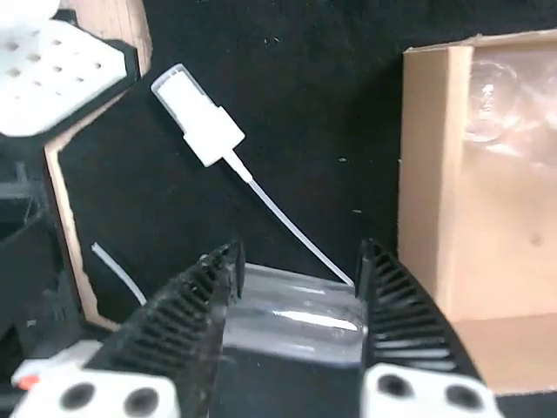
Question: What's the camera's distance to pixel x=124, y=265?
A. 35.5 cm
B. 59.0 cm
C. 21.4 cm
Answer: C

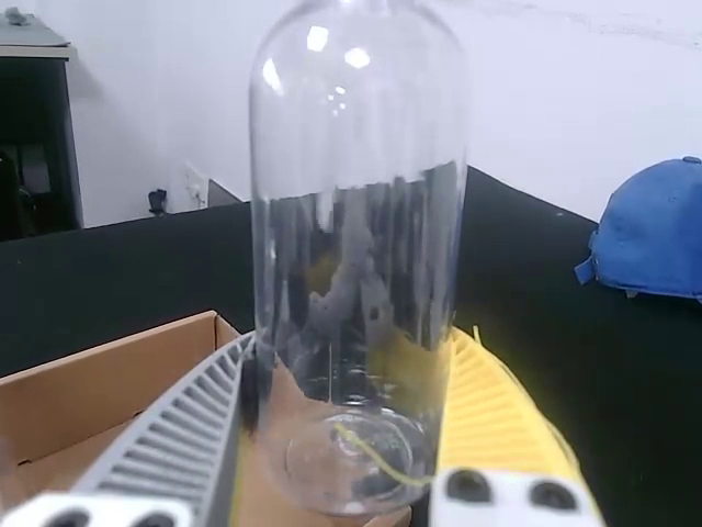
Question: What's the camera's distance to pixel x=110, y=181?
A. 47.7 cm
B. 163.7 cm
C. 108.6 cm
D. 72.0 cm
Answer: B

